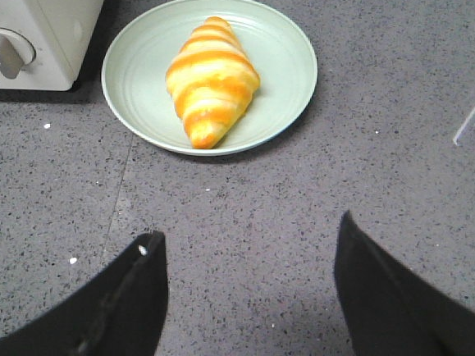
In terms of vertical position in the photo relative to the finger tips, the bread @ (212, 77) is further up.
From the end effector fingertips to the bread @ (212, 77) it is 23.8 cm.
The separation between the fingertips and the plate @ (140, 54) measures 32.7 cm.
